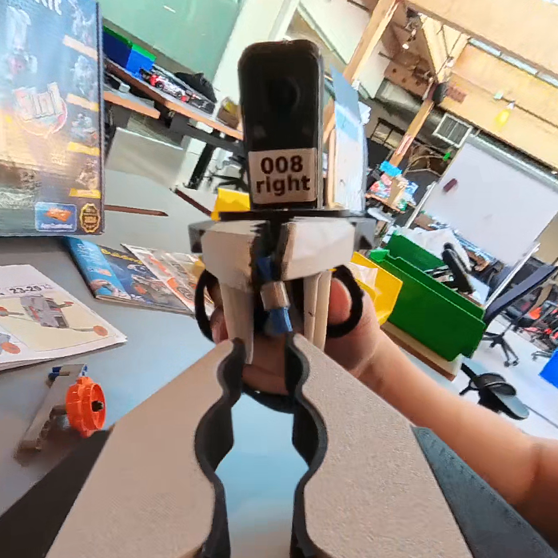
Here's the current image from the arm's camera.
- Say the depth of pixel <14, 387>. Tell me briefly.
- Maybe 11.5 inches.
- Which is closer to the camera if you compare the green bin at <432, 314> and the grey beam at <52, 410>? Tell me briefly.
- The grey beam is closer to the camera.
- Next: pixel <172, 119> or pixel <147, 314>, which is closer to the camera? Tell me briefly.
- Pixel <147, 314>, by the look of it.
